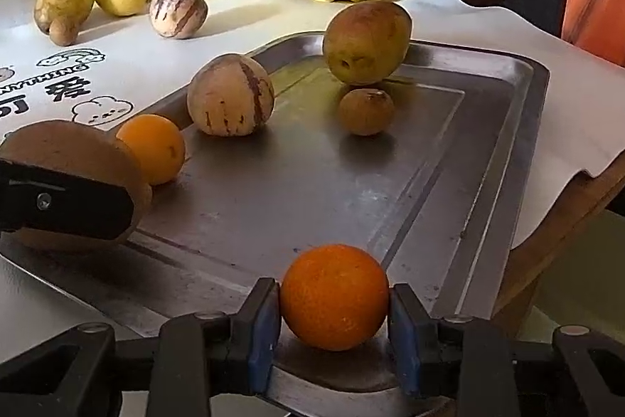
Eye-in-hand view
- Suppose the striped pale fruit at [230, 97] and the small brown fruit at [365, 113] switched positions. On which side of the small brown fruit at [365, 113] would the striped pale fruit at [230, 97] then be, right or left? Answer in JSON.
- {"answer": "right"}
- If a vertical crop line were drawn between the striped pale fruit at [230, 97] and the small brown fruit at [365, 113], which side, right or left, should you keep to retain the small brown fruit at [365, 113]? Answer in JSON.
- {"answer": "right"}
